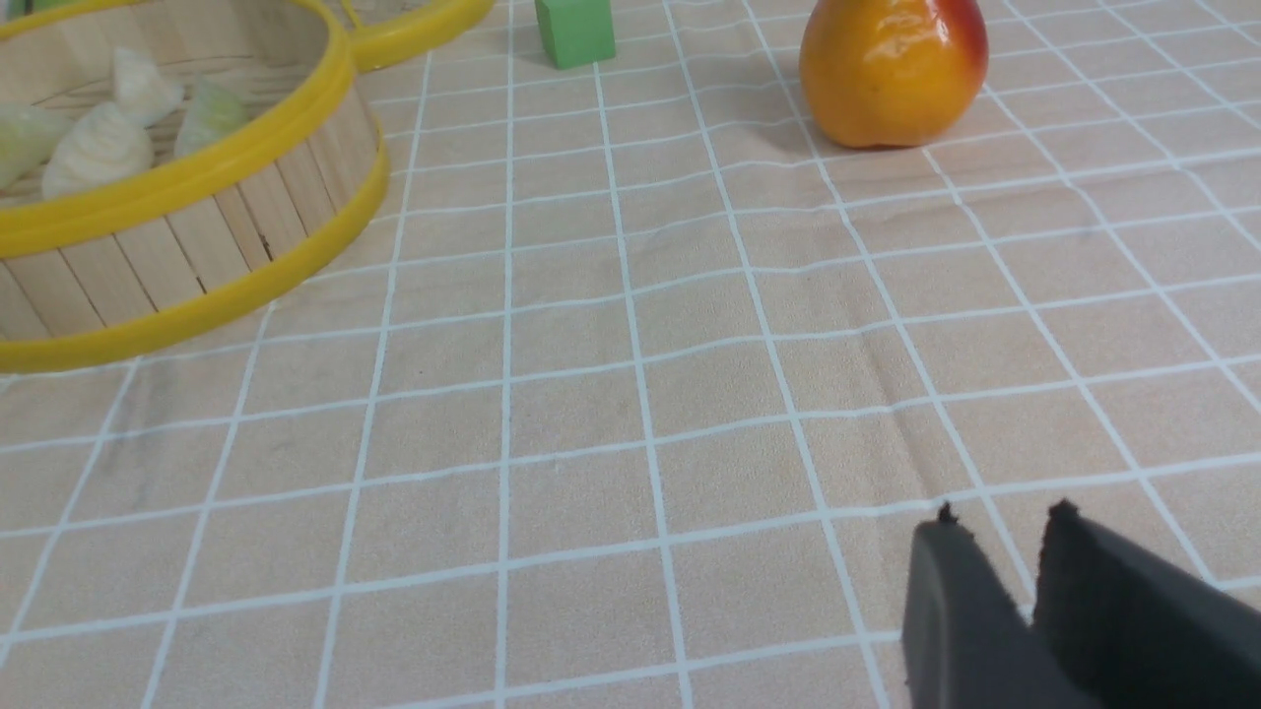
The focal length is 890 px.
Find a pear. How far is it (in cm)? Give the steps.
Location: (892, 68)
Endpoints: (800, 74), (986, 74)
Size in the image = 986 − 800 = 186 px
Real size ≈ 8.0 cm
Depth = focal length × real size / size in the image = 890 × 8.0 / 186 = 38.3 cm
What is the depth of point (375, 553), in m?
0.274
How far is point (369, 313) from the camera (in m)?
0.361
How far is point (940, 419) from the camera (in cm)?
29.1
